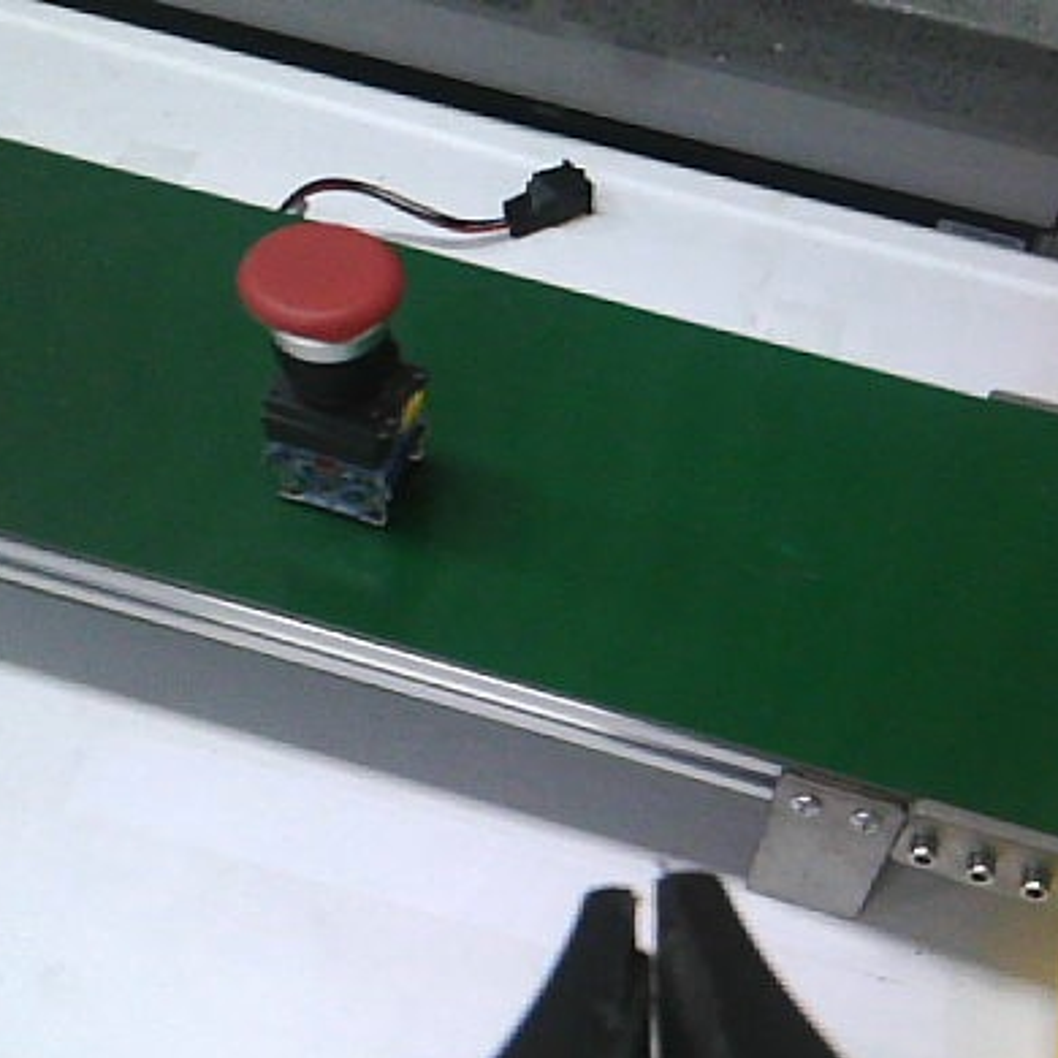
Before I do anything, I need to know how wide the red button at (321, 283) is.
Approximately 3.8 centimetres
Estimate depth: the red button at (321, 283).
Approximately 32.1 centimetres
